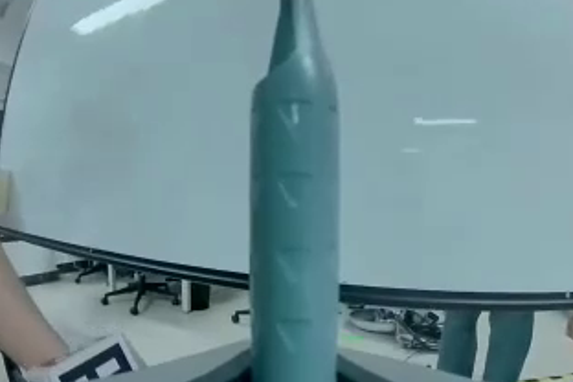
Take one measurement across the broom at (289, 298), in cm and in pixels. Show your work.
Physical size ≈ 2.3 cm
Opposite edges: (252, 298), (337, 298)
Size in the image = 337 − 252 = 85 px
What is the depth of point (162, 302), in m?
2.129
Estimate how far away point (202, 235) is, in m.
0.315
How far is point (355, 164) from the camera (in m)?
0.271
